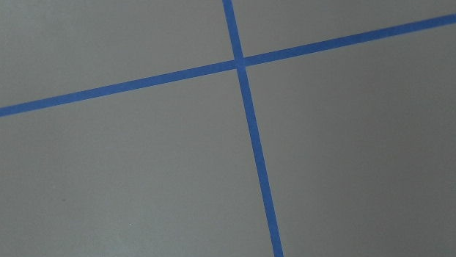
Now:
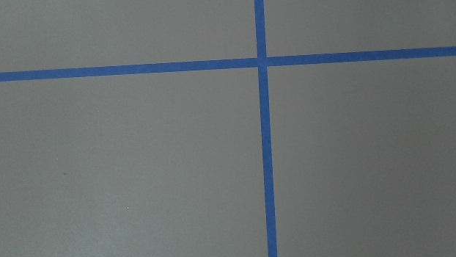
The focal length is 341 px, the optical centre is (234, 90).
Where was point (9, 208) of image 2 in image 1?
[15, 242]
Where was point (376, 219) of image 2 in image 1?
[373, 199]
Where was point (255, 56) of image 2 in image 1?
[232, 58]
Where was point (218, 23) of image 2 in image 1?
[192, 32]
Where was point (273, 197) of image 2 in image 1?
[269, 193]
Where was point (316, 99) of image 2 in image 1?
[297, 91]
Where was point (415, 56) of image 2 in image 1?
[387, 35]
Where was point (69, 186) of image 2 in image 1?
[70, 212]
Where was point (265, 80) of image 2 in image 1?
[245, 80]
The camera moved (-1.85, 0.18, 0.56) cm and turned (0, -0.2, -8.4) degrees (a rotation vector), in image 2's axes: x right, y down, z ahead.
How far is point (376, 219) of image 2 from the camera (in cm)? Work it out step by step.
Match in image 1: (373, 199)
Lens distortion: small
With the camera's turn undone = (373, 199) rotated by (0, 0.2, 8.4) degrees = (357, 218)
Disparity in x = 357 − 376 = -19 px
Pixels from centre = 357 − 234 = 123 px
Depth = (focal length × move right − pixels from centre × move ahead) / disparity = (341 × (-1.85) − 123 × 0.56) / (-19) = (-630.85 − 68.88) / (-19) = -699.73 / (-19) = 36.8 cm
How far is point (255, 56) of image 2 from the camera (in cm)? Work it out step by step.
Match in image 1: (232, 58)
Lens distortion: small
With the camera's turn undone = (232, 58) rotated by (0, 0.2, 8.4) degrees = (238, 58)
Disparity in x = 238 − 255 = -17 px
Pixels from centre = 238 − 234 = 4 px
Depth = (focal length × move right − pixels from centre × move ahead) / disparity = (341 × (-1.85) − 4 × 0.56) / (-17) = (-630.85 − 2.24) / (-17) = -633.09 / (-17) = 37.2 cm
